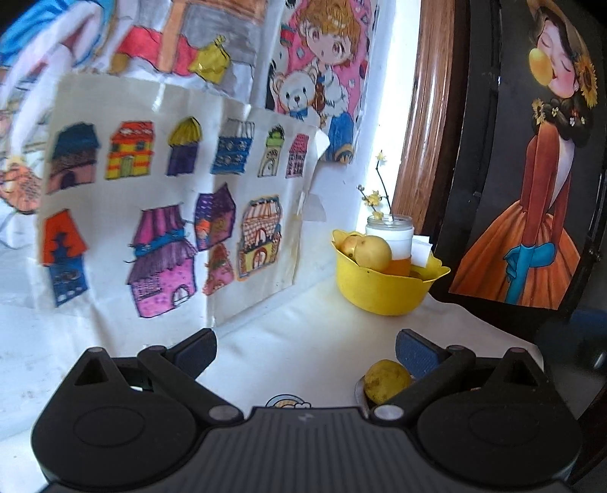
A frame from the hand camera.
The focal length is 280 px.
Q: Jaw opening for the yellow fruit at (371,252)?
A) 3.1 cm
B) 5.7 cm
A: B) 5.7 cm
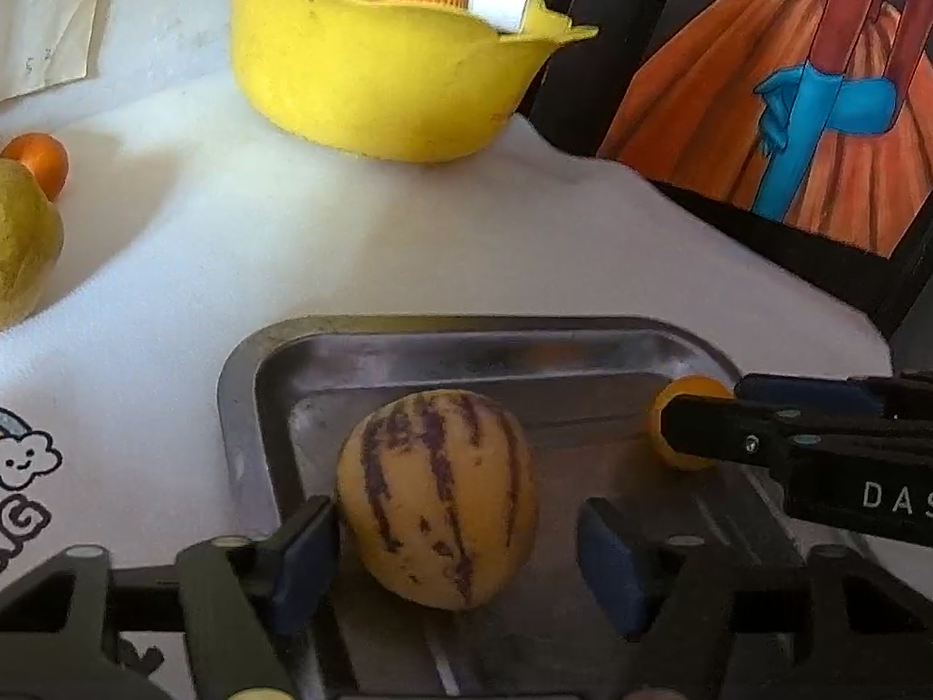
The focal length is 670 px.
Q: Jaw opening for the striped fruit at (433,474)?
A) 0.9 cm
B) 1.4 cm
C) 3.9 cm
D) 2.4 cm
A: C) 3.9 cm
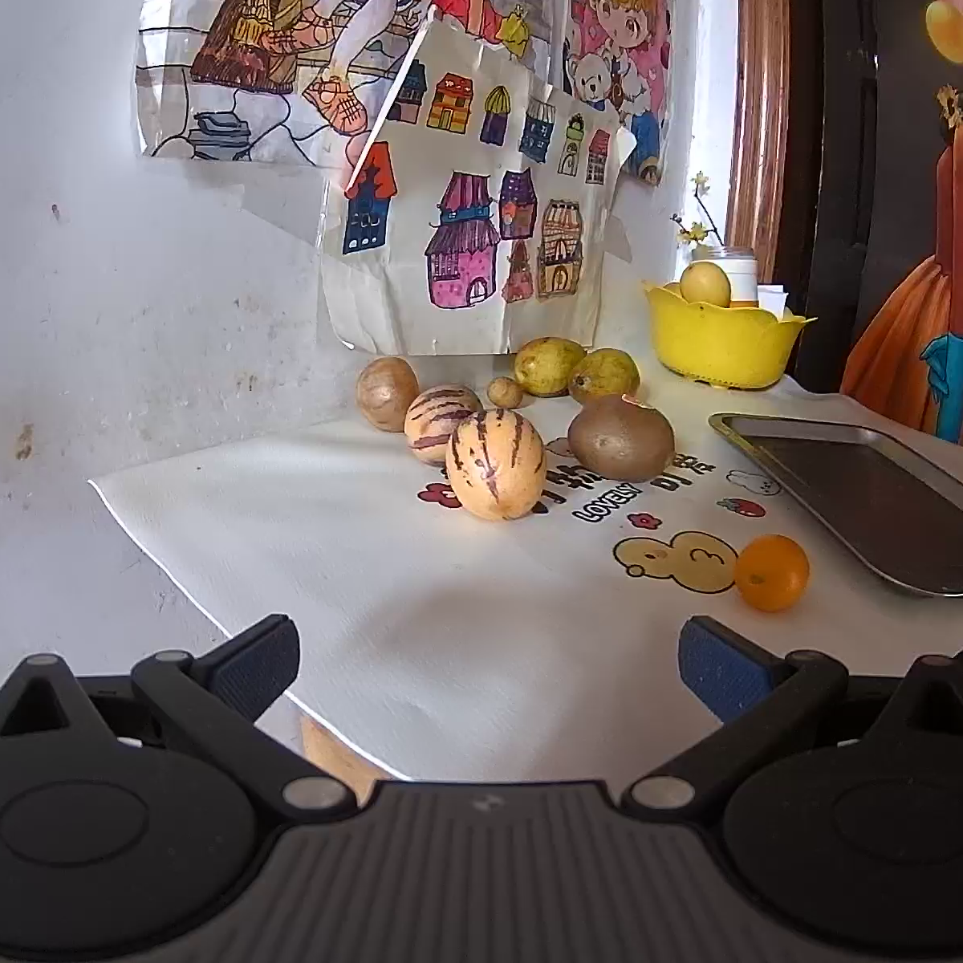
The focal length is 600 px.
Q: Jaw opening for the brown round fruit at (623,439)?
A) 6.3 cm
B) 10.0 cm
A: A) 6.3 cm
